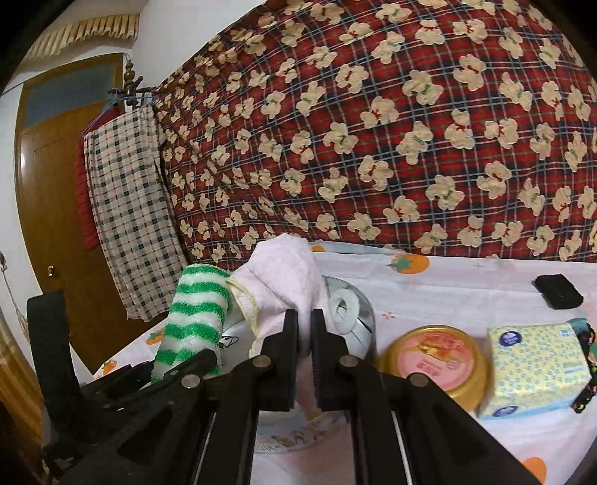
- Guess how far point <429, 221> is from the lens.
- 41.5 centimeters.
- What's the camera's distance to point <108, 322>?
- 77.8 centimeters.
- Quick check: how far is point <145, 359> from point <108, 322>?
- 79.1 centimeters.
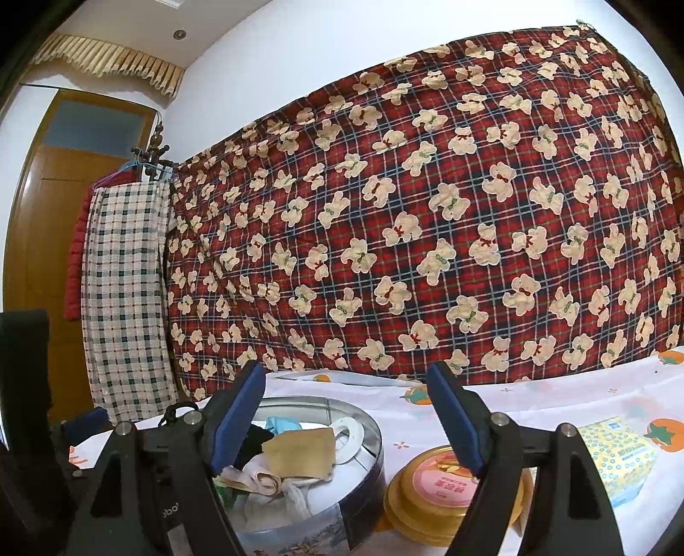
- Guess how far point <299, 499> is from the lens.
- 17.7 centimeters.
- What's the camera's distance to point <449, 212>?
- 43.8 centimeters.
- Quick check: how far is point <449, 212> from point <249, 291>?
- 52.3 centimeters.
